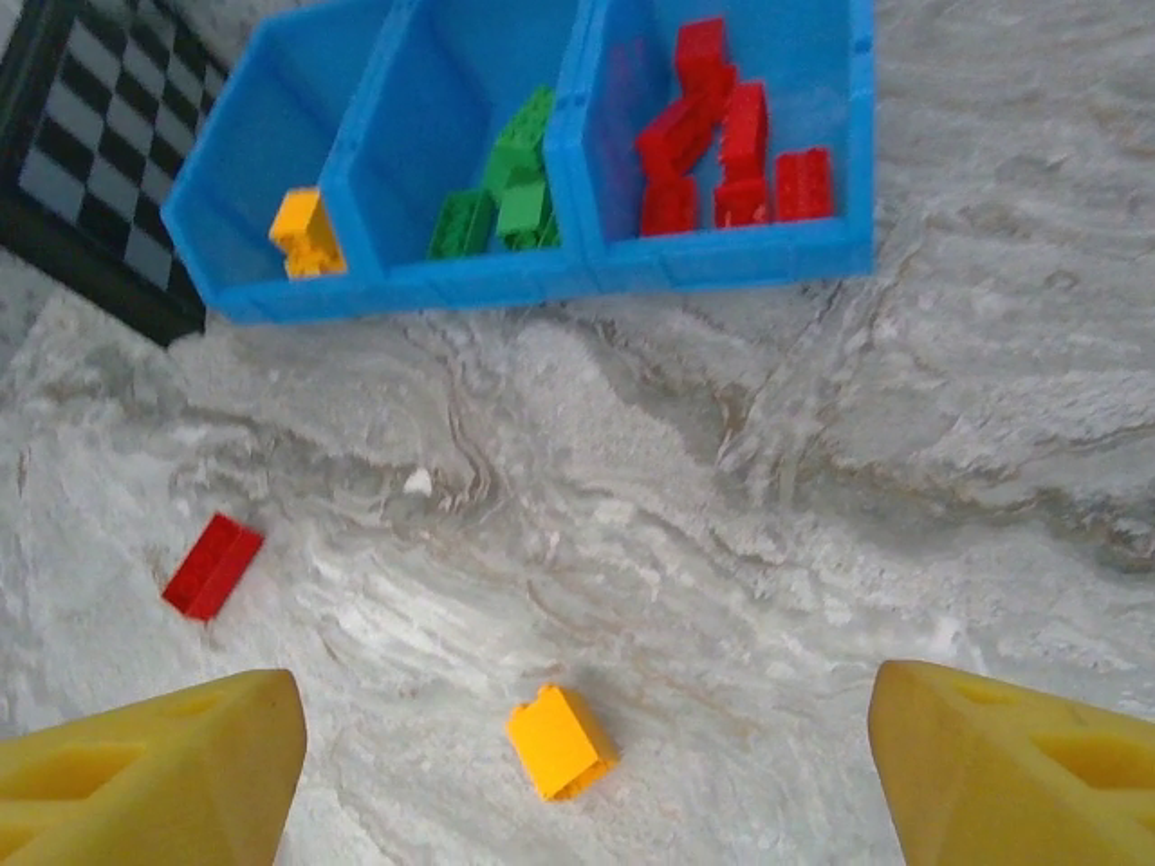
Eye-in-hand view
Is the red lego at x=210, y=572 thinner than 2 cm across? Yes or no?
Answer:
No
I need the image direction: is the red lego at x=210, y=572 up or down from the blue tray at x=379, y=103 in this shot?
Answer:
Down
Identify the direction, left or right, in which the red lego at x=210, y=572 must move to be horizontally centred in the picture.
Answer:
Right
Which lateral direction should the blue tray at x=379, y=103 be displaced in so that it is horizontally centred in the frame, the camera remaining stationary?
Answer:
Right
